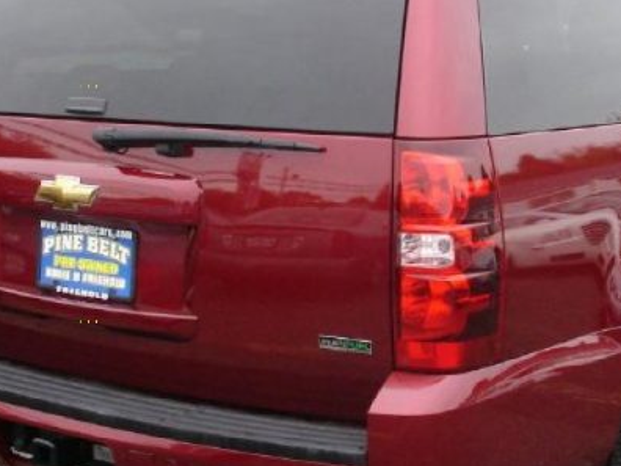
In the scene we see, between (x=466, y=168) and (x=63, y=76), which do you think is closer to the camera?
(x=466, y=168)

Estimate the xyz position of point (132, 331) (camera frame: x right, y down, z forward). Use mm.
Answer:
(-416, 232, 3020)

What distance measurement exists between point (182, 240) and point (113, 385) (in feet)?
1.51

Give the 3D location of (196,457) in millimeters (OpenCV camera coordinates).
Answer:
(-252, 499, 2851)

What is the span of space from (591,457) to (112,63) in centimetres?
150

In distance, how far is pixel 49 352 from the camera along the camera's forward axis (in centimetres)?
323

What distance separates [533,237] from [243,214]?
644 millimetres

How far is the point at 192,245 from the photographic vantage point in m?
2.90

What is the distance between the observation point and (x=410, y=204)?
267 cm

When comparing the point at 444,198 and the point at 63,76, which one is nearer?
the point at 444,198

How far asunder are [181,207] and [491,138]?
0.71 m

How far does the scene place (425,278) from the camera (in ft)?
8.75

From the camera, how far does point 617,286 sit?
3.03m

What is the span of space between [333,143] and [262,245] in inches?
10.9

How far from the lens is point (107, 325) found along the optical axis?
10.0 ft

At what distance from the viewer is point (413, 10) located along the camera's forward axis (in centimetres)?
276

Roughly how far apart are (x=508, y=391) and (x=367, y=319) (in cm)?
35

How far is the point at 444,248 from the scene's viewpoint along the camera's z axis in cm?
266

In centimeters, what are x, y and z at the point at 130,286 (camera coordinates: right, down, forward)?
(-42, 12, 300)

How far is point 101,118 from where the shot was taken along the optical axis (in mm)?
3056
